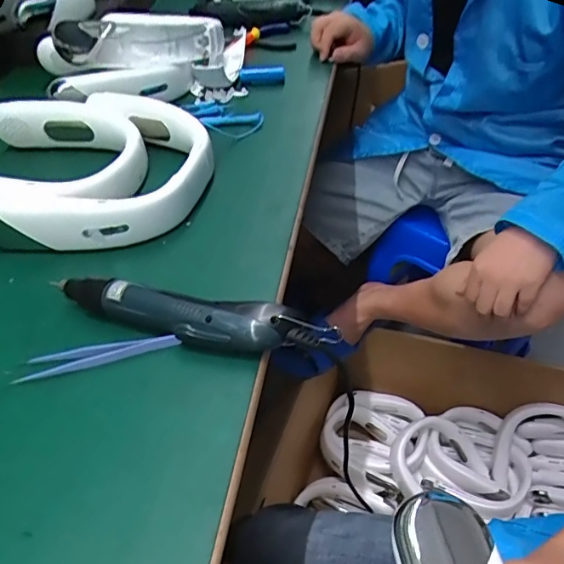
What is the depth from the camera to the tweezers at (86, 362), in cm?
39.8
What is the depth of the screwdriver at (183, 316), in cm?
40.6
